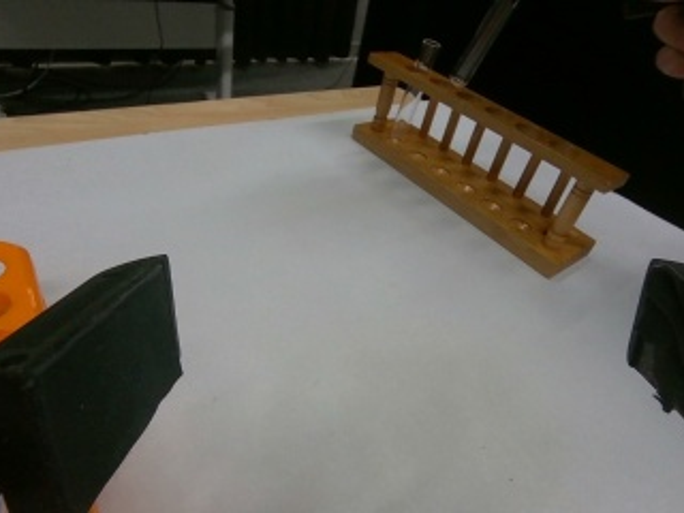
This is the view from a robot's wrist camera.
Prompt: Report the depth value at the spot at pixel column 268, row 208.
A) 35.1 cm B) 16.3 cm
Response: A

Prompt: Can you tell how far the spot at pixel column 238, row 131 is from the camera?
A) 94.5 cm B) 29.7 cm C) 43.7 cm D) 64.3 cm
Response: C

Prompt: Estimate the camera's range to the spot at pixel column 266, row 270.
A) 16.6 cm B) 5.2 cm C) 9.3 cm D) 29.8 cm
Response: D

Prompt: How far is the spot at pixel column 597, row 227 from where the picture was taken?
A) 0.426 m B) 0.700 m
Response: A

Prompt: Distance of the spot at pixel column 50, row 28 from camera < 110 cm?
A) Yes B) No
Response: B

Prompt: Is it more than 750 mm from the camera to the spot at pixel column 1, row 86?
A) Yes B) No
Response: A

